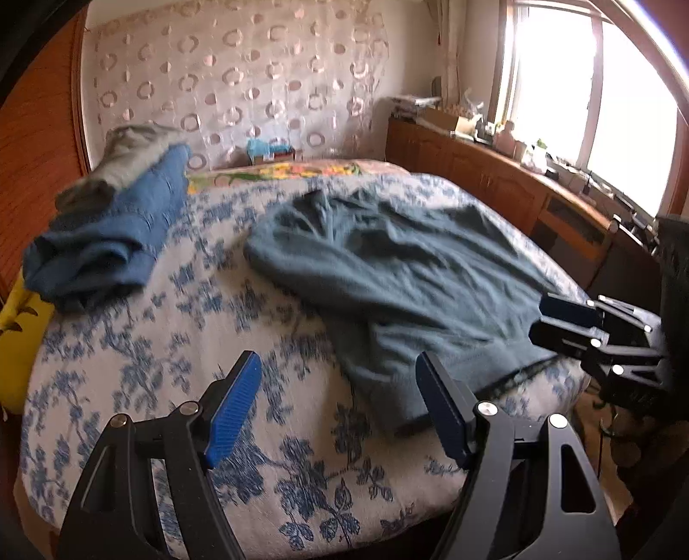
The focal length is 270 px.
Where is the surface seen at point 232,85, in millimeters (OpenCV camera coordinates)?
(-704, -1381, 1299)

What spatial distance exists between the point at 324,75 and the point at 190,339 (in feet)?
6.58

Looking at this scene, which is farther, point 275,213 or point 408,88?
point 408,88

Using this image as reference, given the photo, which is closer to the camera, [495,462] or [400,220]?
[495,462]

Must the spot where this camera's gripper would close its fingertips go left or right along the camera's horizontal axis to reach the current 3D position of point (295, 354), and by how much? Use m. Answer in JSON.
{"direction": "left", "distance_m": 0.029}

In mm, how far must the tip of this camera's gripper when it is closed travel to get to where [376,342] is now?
55

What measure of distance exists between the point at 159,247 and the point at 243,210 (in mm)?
127

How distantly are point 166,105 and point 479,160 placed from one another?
6.646 ft

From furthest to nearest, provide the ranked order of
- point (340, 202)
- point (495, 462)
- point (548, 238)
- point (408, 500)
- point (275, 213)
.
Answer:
point (548, 238) → point (340, 202) → point (275, 213) → point (408, 500) → point (495, 462)

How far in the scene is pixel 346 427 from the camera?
0.462 ft

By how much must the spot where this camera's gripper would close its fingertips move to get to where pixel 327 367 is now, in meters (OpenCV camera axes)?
(-0.006, 0.016, 0.041)

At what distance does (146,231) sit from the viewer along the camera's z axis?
0.626 feet

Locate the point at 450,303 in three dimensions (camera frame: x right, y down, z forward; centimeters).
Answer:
(9.8, 1.1, 21.7)

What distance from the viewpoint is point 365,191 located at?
0.36 metres

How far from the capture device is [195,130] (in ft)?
4.63

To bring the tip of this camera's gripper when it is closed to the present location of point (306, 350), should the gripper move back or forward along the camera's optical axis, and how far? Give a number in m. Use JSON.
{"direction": "forward", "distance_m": 0.050}

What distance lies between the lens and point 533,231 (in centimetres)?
105.2

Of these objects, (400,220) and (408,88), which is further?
(408,88)

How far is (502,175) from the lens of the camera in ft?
3.68

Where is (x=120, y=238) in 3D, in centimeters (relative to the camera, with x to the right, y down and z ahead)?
(-18.1, -4.4, 16.6)

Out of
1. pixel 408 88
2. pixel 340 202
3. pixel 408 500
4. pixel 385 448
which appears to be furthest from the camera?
pixel 408 88

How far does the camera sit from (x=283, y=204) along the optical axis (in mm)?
324

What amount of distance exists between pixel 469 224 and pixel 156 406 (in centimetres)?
40.3

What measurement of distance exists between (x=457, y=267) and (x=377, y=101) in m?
2.03

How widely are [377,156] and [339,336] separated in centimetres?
216.7

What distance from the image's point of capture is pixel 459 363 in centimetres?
16.5

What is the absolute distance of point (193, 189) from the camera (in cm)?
96.1
